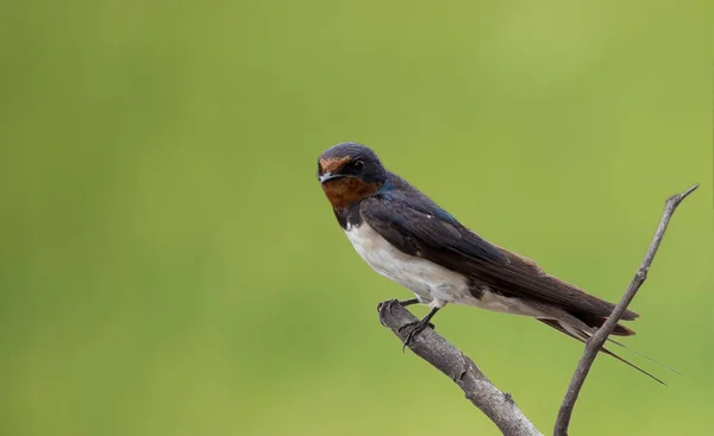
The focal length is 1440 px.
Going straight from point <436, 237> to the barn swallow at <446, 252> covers 0.008 m.
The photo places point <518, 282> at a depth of 0.551 m.
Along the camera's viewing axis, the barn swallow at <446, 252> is 0.565 m out.
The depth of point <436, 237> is 0.568 m.
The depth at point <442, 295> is 0.570 m.
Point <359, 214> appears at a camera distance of 0.583 m.
